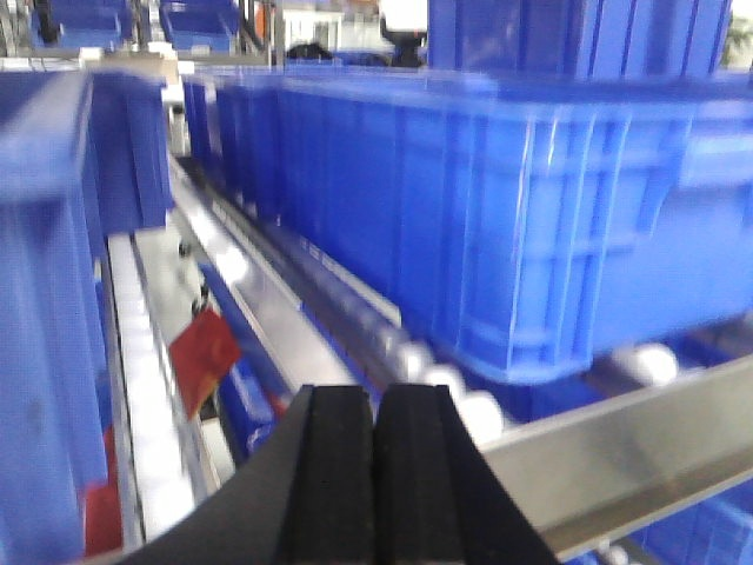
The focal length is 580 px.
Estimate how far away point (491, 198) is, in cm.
33.2
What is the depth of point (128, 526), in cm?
25.8
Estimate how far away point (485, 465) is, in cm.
8.7
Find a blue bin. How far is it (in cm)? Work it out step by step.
Location: (568, 38)
Endpoints: (430, 39), (724, 39)
Apparent span = 724 - 430 = 294 px
True span ≈ 45.9 cm
Distance = focal length · true span / apparent span = 580 · 45.9 / 294 = 90.6 cm
